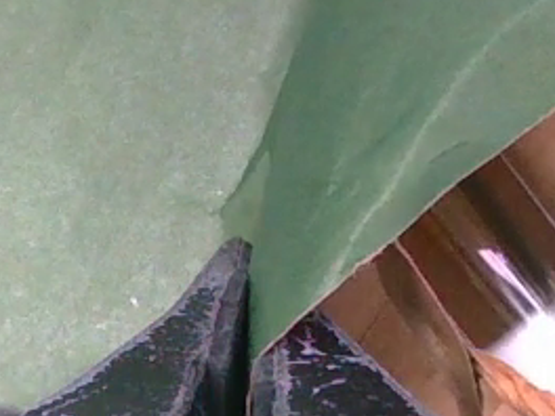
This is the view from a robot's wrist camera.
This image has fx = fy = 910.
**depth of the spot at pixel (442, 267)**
22.1 cm

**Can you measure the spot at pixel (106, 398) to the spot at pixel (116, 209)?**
10.9 cm

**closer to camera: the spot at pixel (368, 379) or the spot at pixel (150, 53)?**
the spot at pixel (368, 379)

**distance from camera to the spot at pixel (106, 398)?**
8.8 cm

